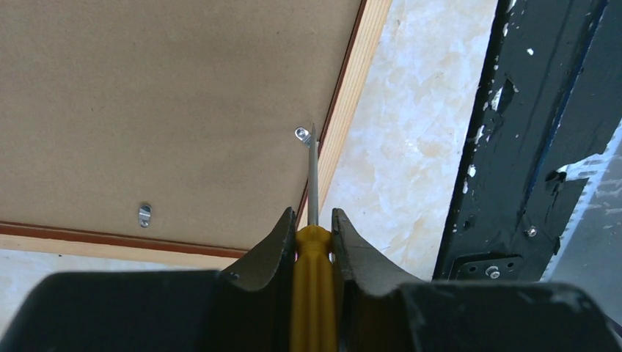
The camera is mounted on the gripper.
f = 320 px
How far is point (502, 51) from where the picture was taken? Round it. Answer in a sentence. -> In camera coordinates, point (502, 51) has a depth of 21 cm.
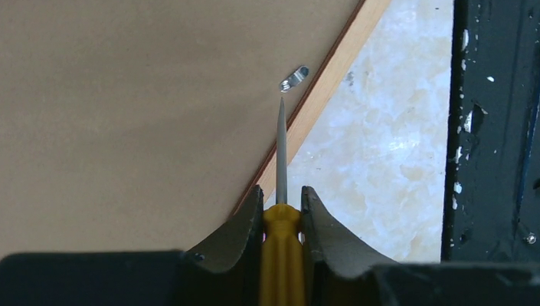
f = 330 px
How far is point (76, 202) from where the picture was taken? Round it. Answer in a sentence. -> In camera coordinates, point (76, 202) has a depth of 26 cm.
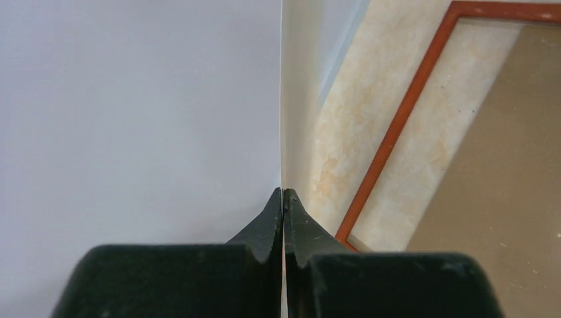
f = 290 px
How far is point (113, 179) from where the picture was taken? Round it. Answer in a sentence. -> In camera coordinates, point (113, 179) has a depth of 43 cm.
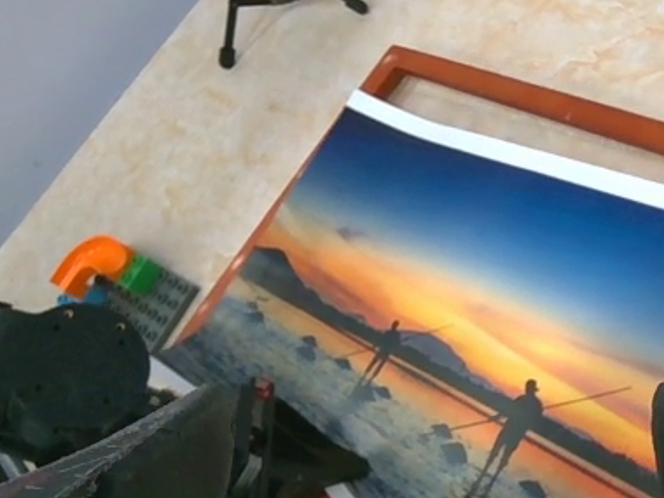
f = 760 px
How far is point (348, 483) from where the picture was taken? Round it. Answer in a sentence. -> In camera coordinates, point (348, 483) has a depth of 50 cm.
